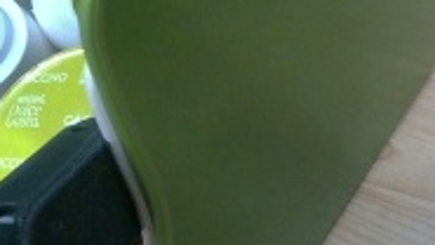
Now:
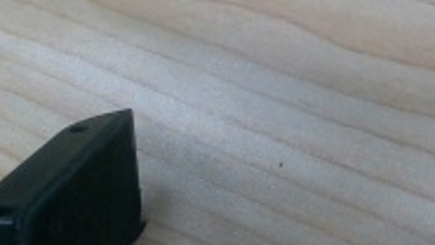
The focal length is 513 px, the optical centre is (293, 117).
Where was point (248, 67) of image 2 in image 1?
out of view
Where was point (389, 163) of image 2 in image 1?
out of view
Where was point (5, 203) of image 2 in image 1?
on the gripper
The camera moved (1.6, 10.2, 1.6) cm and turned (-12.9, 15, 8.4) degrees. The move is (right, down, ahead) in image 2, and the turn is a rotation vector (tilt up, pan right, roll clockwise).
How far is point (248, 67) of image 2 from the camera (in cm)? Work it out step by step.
Match in image 1: out of view, so can't triangulate
Estimated depth ≈ 11.7 cm
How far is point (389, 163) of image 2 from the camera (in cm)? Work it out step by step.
Match in image 1: out of view, so can't triangulate
Estimated depth ≈ 10.6 cm
